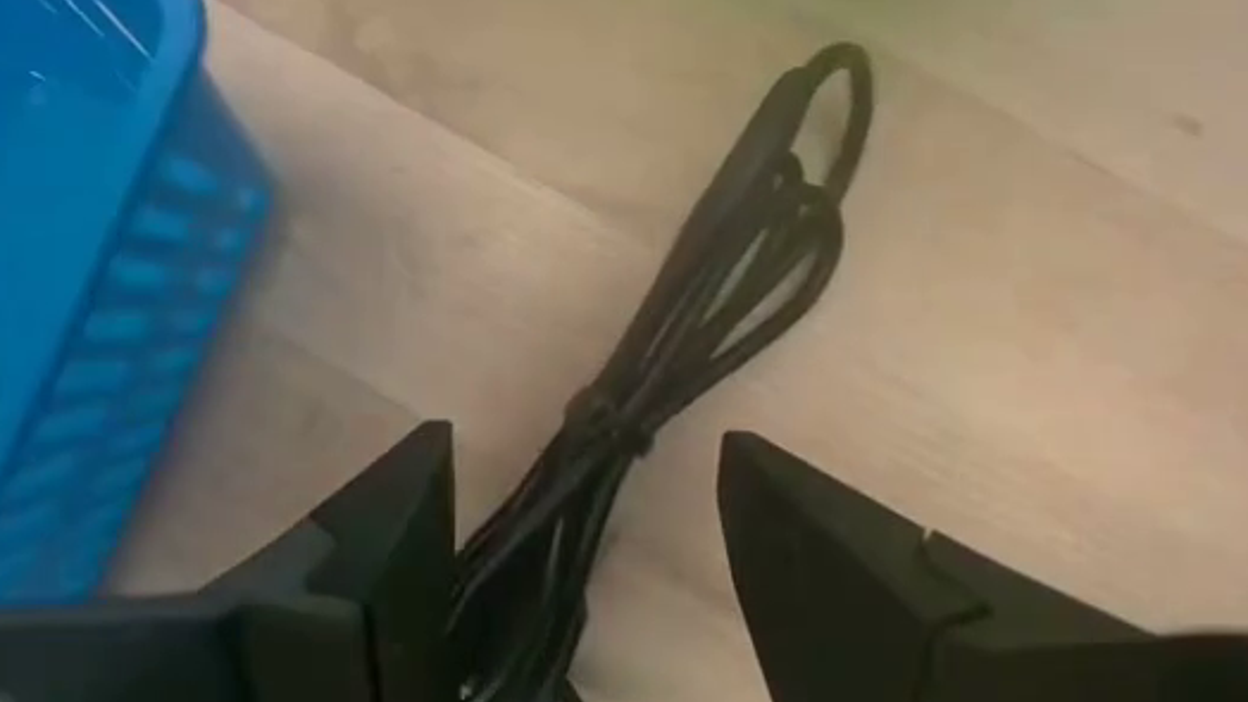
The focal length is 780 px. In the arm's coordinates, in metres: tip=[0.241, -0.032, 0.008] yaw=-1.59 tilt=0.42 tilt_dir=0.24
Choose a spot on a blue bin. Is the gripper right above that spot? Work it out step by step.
Blue bin: pixel (25, 189)
Going straight down, the gripper lands at: (616, 461)
Offset right in the image ≈ -0.108 m
Offset up in the image ≈ 0.048 m
Image right, in the arm's axes = (cos(yaw), sin(yaw)) = (cos(-1.59), sin(-1.59)) = (-0.019, -1.000)
Image up, in the arm's axes = (-sin(yaw), cos(yaw)) = (1.000, -0.019)
Move = offset right × image right + offset up × image up = -0.108 × (-0.019, -1.000) + 0.048 × (1.000, -0.019) = (0.050, 0.107) m
New position = tip + move = (0.241, -0.032) + (0.050, 0.107) = (0.291, 0.075) m
Length of the move = √(0.050² + 0.107²) = 0.118 m
Lined up (within 0.02 m)? 0.118 ≥ 0.02, so no
